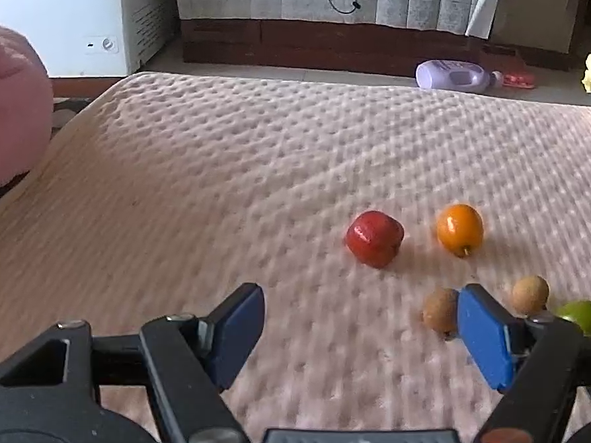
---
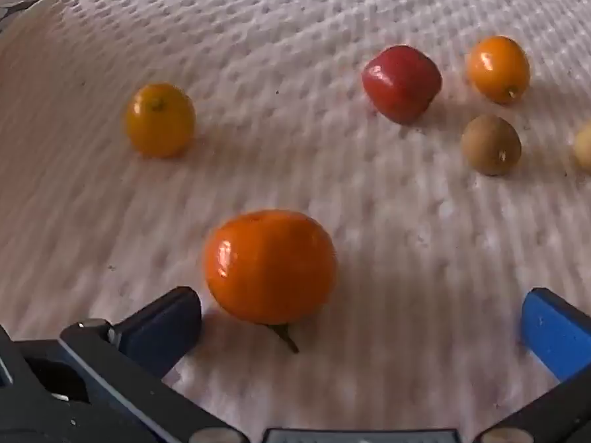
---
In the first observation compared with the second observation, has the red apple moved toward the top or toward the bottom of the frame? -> toward the bottom
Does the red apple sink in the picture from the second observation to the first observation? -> yes
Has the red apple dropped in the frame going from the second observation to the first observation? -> yes
